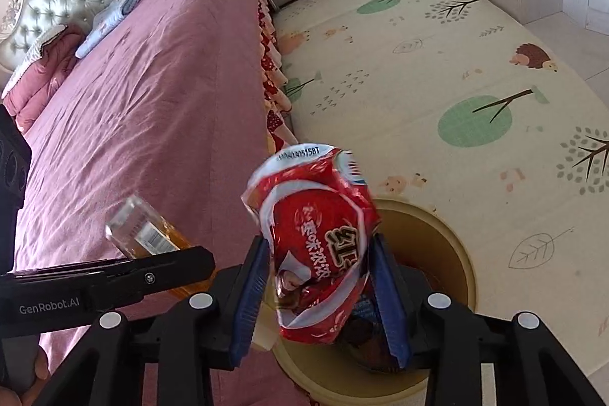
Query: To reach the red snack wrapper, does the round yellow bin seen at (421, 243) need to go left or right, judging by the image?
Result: Left.
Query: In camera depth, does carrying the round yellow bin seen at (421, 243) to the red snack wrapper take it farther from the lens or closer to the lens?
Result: Closer.
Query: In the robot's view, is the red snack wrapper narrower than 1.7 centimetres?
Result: No.
